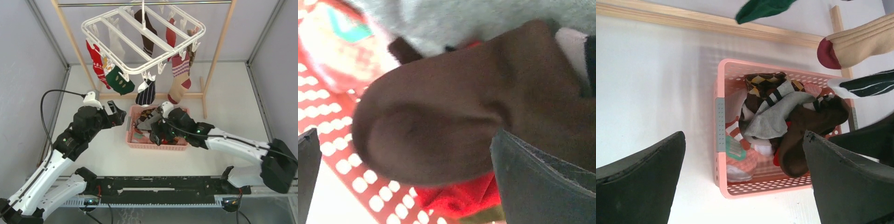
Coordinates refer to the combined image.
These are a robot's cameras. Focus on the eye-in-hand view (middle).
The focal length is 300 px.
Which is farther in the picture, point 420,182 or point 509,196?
point 420,182

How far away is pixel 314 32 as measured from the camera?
214mm

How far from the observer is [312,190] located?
0.13 metres

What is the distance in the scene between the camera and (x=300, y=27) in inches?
8.53

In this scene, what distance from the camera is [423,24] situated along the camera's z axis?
0.16 meters

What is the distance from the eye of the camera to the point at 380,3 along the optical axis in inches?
6.21

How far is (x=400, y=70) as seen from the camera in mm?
163

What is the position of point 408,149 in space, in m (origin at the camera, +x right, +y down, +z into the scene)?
(-0.023, 0.022, 0.172)

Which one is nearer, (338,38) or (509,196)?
(509,196)

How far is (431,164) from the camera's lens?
170 millimetres

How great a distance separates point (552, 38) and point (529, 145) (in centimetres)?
6.0

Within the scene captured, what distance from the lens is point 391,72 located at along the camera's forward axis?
16.4 cm

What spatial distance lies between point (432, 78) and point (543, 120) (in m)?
0.06

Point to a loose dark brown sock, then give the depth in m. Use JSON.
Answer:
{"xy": [500, 116], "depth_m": 0.158}

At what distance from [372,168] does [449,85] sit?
0.07 m

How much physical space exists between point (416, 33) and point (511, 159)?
0.08m

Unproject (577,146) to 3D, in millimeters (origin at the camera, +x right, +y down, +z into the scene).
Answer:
(60, 16, 146)

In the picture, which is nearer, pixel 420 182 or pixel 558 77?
pixel 558 77
